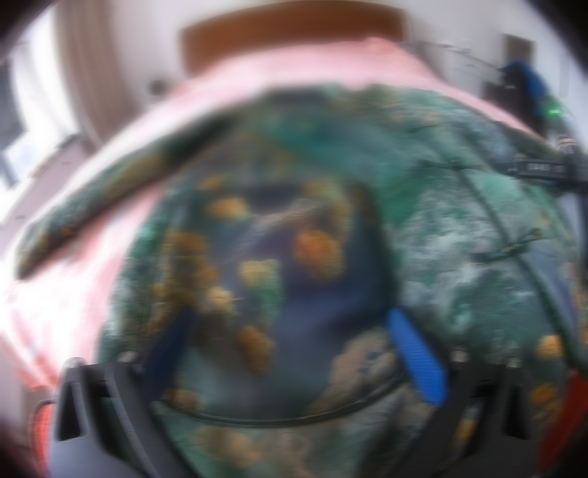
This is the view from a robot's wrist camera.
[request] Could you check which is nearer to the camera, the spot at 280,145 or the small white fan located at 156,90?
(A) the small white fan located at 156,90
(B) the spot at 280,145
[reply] (B) the spot at 280,145
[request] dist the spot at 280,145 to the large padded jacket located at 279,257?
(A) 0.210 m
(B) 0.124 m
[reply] (B) 0.124 m
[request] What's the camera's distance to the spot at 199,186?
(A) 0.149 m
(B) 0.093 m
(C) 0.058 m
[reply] (A) 0.149 m
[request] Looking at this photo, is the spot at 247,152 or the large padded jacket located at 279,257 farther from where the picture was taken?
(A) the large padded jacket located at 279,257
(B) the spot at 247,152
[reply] (B) the spot at 247,152
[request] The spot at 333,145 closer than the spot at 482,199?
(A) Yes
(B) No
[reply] (B) No
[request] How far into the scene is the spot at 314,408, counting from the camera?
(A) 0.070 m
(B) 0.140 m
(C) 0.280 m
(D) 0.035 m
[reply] (A) 0.070 m
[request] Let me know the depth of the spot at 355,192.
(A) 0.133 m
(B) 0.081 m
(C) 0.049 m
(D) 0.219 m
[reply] (A) 0.133 m
